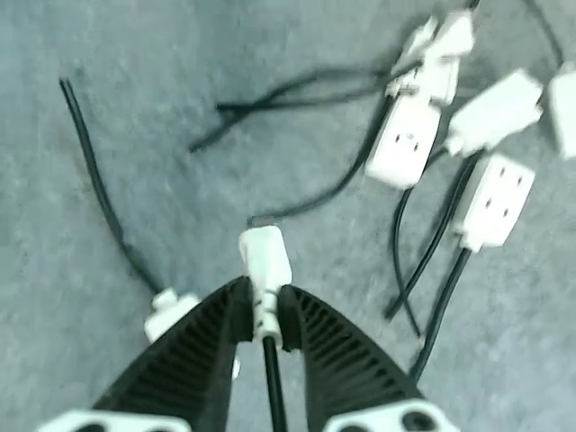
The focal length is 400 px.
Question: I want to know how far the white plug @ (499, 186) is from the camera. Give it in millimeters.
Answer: Approx. 235 mm

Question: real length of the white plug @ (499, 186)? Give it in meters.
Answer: Approx. 0.057 m

